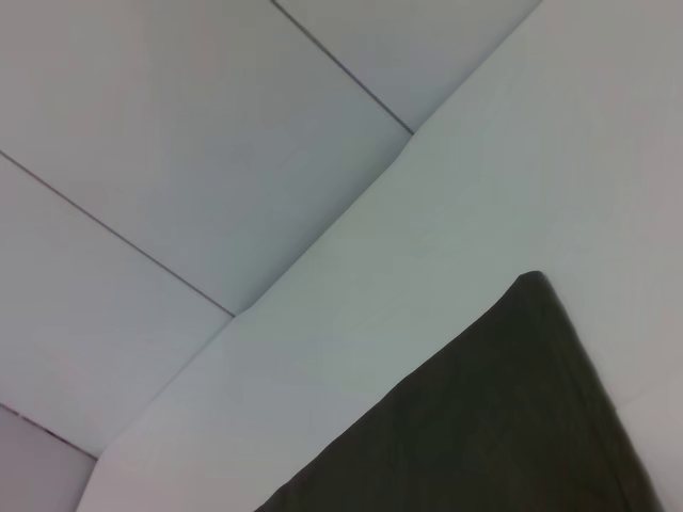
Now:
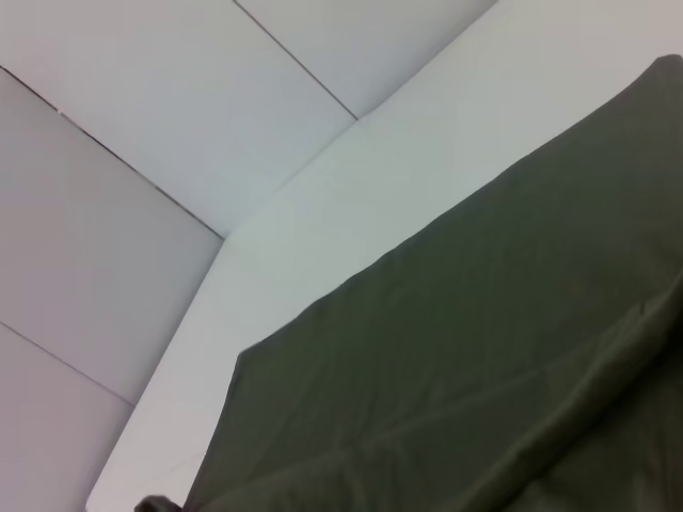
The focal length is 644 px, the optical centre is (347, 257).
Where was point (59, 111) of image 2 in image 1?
out of view
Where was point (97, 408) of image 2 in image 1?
out of view
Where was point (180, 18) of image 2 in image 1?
[33, 237]
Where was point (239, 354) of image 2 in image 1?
out of view
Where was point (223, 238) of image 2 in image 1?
[95, 458]
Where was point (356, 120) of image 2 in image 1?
[234, 316]
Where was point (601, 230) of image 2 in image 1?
[510, 474]
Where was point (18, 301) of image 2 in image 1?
out of view
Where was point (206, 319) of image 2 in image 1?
out of view
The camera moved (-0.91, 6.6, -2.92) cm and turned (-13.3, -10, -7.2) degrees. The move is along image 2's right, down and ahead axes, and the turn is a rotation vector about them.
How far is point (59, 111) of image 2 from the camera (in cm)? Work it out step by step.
Same point in image 1: out of view, so can't triangulate
Estimated depth ≈ 112.0 cm
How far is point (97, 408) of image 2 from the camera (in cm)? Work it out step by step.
Same point in image 1: out of view, so can't triangulate
Estimated depth ≈ 96.2 cm
